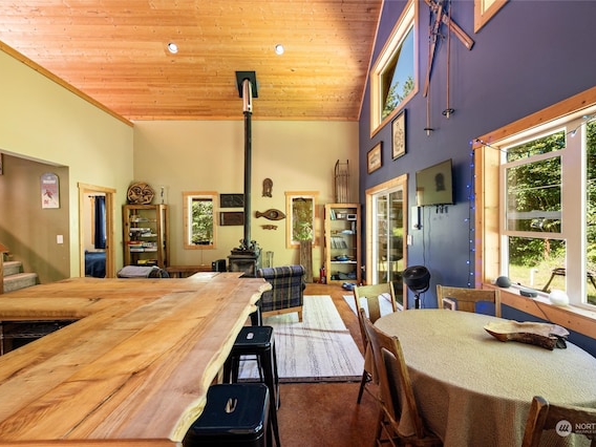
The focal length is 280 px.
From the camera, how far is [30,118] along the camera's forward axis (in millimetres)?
3662

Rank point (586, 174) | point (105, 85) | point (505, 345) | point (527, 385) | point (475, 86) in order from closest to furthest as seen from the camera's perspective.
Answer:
point (527, 385) → point (505, 345) → point (586, 174) → point (475, 86) → point (105, 85)

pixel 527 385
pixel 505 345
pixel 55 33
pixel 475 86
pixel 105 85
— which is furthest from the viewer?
pixel 105 85

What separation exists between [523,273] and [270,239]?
4.86m

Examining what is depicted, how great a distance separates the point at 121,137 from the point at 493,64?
6.42 metres

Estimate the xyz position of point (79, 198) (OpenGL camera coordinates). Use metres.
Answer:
(-3.55, 0.40, -4.49)

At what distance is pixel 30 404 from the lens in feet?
2.20

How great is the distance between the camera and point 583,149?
1.73 meters

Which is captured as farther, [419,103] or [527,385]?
[419,103]

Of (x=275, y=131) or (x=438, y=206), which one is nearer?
(x=438, y=206)

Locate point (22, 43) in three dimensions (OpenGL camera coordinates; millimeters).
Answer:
(-4715, 3081, -4731)

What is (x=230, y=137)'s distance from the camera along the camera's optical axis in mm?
6385

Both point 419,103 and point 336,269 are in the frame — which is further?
point 336,269

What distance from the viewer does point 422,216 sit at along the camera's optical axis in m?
3.48

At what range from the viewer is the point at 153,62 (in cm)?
510

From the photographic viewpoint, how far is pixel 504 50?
2.14 metres

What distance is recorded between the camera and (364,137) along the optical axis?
6016 mm

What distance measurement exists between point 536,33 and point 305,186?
4827 millimetres

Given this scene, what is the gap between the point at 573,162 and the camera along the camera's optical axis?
1.78 metres

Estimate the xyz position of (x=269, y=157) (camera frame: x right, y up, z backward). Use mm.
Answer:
(-674, 1525, -6425)

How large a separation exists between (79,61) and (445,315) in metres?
6.84

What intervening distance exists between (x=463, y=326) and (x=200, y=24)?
18.2 feet

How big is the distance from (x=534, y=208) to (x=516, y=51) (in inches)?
45.5
